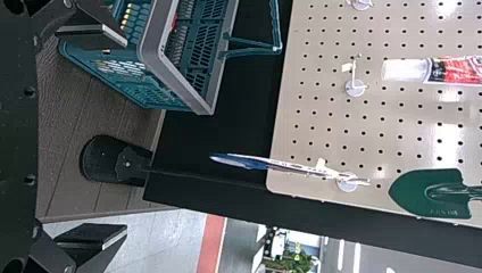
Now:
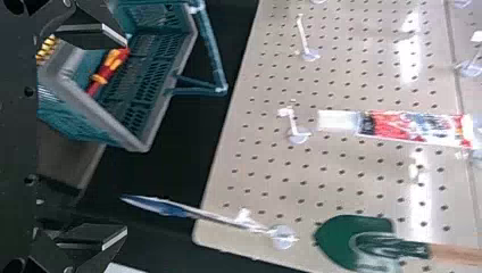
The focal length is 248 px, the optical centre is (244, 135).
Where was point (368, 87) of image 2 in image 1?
[427, 32]
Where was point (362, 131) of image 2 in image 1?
[430, 78]
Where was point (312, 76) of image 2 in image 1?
[365, 26]
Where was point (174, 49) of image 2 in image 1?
[220, 9]
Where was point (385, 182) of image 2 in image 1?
[445, 127]
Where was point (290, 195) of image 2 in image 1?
[352, 144]
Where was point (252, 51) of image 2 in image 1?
[300, 5]
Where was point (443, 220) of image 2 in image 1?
out of view
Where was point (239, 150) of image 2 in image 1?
[298, 106]
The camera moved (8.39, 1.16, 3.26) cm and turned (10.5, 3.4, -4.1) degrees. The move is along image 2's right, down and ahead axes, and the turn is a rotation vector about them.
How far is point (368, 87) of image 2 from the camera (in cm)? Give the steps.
Match in image 1: (427, 32)
Lens distortion: small
Without the rotation = (427, 32) rotated by (-10.5, -3.4, 4.1) degrees = (402, 96)
Parallax in x = 402 - 368 = 34 px
Pixels from centre = 402 - 244 = 158 px
Depth = (focal length * move right - pixels from centre * move ahead) / parallax = (248 * 8.39 - 158 * 3.26) / 34 = (2080.72 - 515.08) / 34 = 1565.64 / 34 = 46.0 cm
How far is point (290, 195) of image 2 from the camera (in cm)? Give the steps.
Match in image 1: (352, 144)
Lens distortion: small
Without the rotation = (352, 144) rotated by (-10.5, -3.4, 4.1) degrees = (335, 197)
Parallax in x = 335 - 290 = 45 px
Pixels from centre = 335 - 244 = 91 px
Depth = (focal length * move right - pixels from centre * move ahead) / parallax = (248 * 8.39 - 91 * 3.26) / 45 = (2080.72 - 296.66) / 45 = 1784.06 / 45 = 39.6 cm
